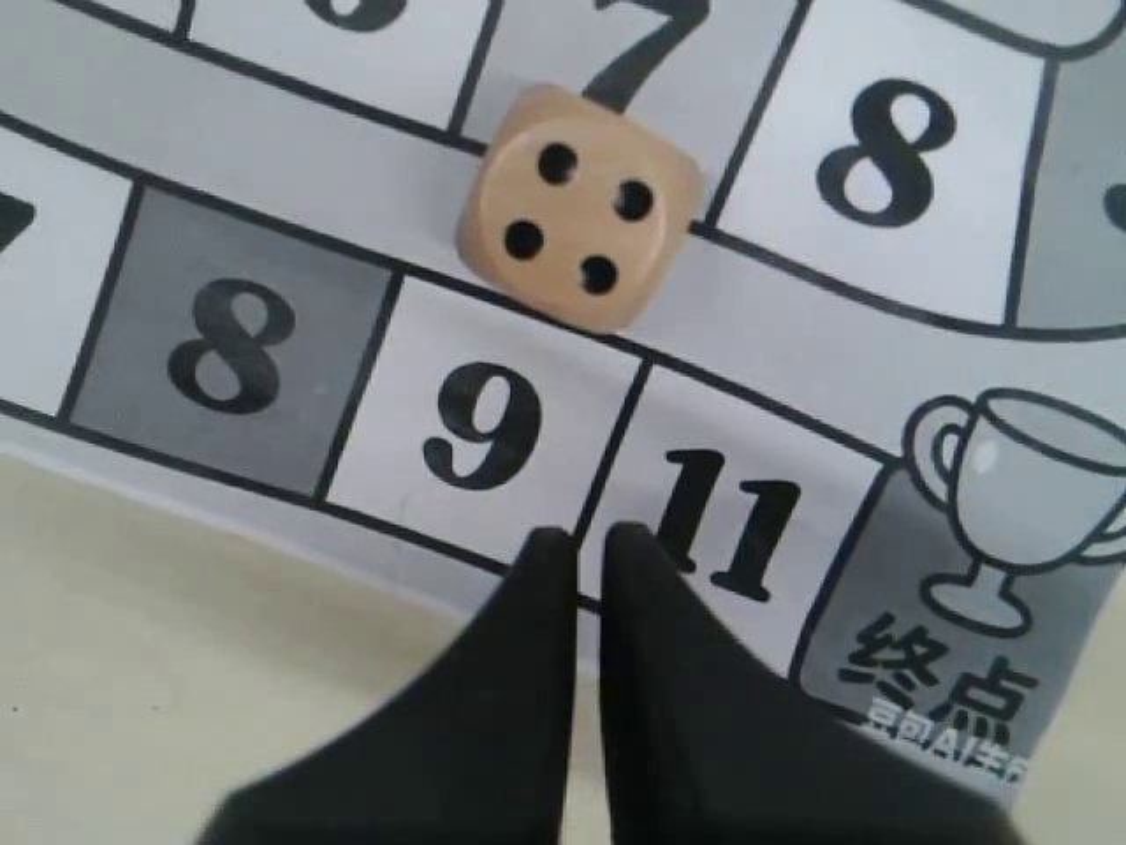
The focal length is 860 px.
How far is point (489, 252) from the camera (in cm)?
12.2
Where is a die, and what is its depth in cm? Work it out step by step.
Position in the image: (581, 206)
Endpoints: (482, 165), (671, 259)
Span in the image = sqrt((671 - 482)^2 + (259 - 165)^2) = 211 px
True span: about 2.9 cm
Depth = focal length * true span / span in the image = 860 * 2.9 / 211 = 11.8 cm
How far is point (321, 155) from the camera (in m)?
0.146
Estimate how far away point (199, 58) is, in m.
0.144
